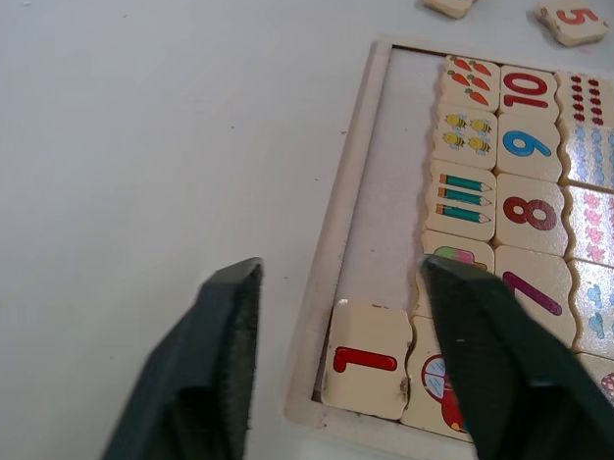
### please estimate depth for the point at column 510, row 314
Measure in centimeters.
Close to 6.8 centimeters.

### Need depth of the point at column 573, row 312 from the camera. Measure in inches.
That's 5.4 inches.

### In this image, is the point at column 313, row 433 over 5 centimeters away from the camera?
Yes.

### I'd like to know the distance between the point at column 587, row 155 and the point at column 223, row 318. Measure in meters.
roughly 0.181 meters

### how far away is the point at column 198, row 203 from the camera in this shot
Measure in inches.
Somewhere near 6.3 inches.

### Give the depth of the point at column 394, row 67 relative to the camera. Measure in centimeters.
Roughly 20.2 centimeters from the viewpoint.

